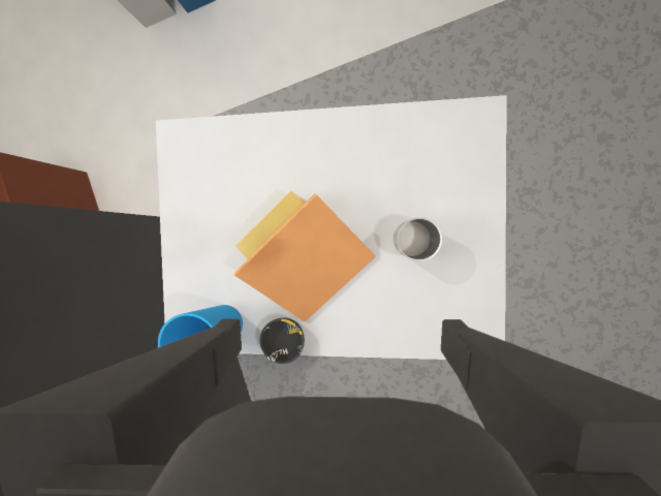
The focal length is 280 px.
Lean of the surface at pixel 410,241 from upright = 90°
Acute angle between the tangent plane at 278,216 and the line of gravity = 90°
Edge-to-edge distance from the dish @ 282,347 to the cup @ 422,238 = 18 cm
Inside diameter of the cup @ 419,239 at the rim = 5 cm
